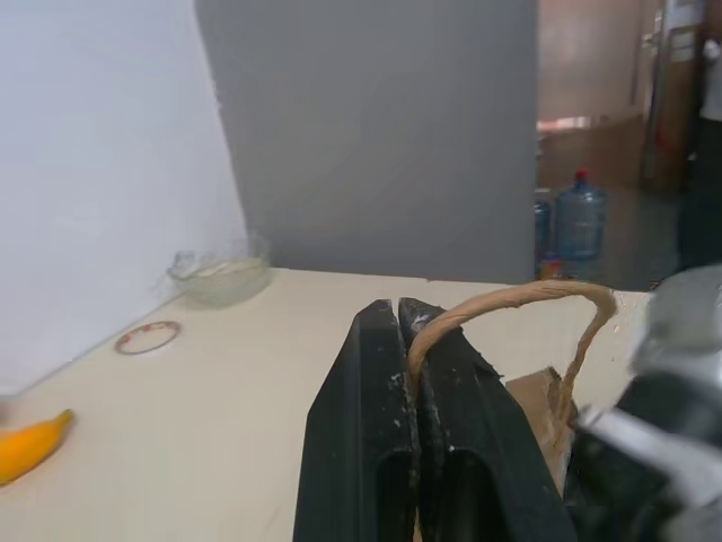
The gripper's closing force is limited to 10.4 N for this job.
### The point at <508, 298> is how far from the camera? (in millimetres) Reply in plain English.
79 millimeters from the camera.

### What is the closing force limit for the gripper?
10.4 N

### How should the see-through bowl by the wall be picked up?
Grip it gently by the rim and keep it level, since it may be fragile or have something in it.

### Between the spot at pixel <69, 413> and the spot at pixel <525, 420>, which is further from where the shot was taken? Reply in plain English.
I think the spot at pixel <69, 413>.

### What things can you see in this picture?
There is a yellow banana-like fruit, a patterned ring, a clear bowl, a brown cord handle in a black gripper, and large blue water bottles in the background.

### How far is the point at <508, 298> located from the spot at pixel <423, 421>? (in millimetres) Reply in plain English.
That's roughly 28 millimeters.

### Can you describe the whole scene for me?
A dark gripper reaches over a pale tabletop, with a twisted brown cord handle caught between its jaws. Other items sit on the table near a white wall and a grey panel. Past the panel, a dimmer area with a doorway can be seen.

